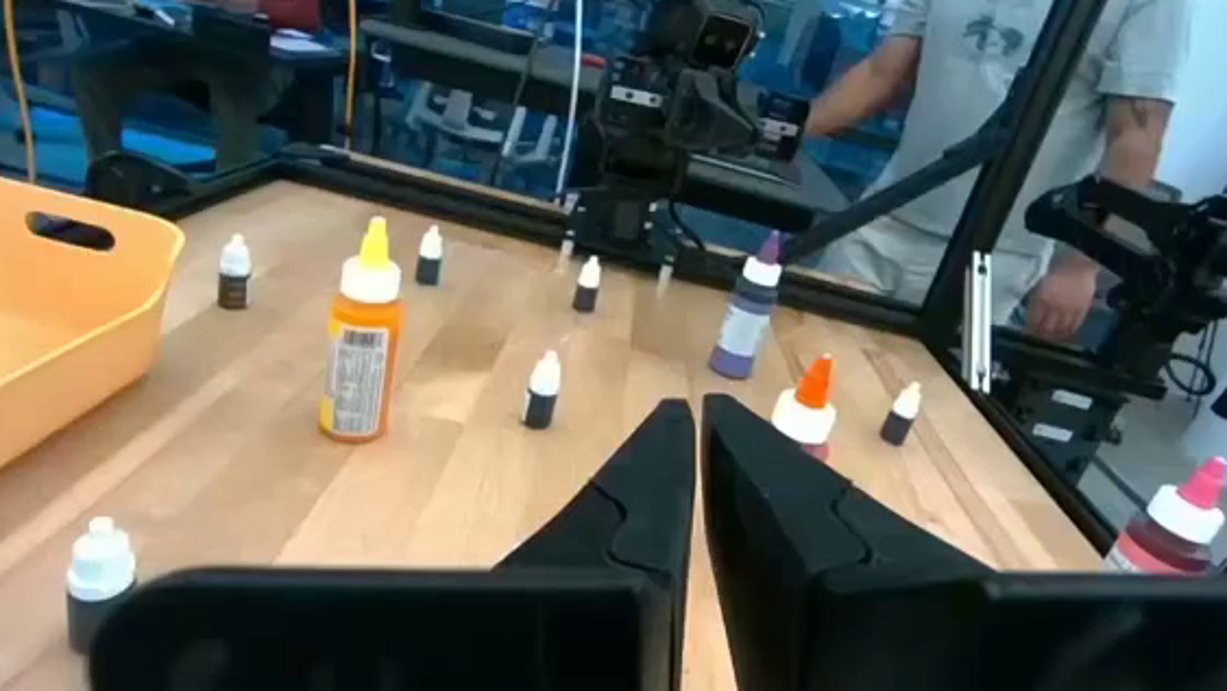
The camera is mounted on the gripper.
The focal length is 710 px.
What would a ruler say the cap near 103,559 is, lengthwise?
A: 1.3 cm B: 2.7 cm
B: 2.7 cm
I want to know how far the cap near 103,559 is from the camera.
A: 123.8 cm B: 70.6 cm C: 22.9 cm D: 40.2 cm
C: 22.9 cm
